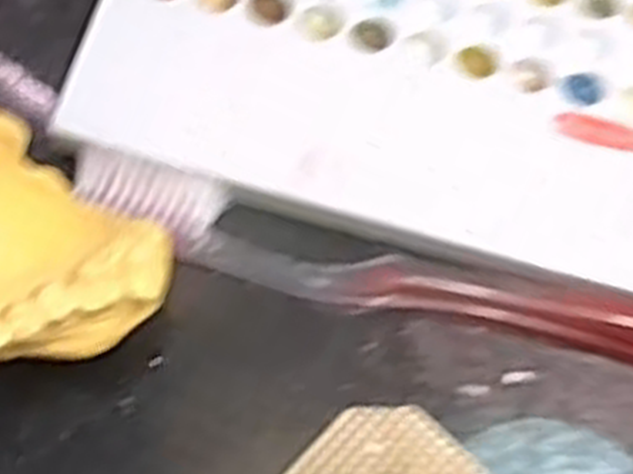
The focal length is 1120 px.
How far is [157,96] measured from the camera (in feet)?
0.911

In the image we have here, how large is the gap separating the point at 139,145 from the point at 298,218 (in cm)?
4.3

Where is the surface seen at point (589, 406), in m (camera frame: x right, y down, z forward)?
(0.063, 0.039, 0.270)

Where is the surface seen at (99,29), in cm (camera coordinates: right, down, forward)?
(-5.6, -5.3, 28.3)

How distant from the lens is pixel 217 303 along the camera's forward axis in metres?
0.270

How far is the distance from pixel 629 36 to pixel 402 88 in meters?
0.062

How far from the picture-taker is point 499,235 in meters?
0.275

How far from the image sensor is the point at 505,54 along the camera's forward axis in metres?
0.292

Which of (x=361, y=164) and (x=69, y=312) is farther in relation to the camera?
(x=361, y=164)

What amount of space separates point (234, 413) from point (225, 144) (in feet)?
0.214

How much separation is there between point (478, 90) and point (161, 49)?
0.266 ft

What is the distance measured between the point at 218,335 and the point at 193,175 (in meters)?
0.039

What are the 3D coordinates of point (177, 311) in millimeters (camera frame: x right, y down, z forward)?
(-33, 18, 268)

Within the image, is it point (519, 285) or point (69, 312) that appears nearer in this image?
point (69, 312)

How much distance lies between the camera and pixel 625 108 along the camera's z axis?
28.8 cm

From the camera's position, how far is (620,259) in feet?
0.901

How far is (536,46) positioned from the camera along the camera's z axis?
11.60 inches

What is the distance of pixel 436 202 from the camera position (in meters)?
0.276

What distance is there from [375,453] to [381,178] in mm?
66

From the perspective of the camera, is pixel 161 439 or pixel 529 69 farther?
pixel 529 69

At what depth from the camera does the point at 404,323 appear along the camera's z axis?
0.893 feet
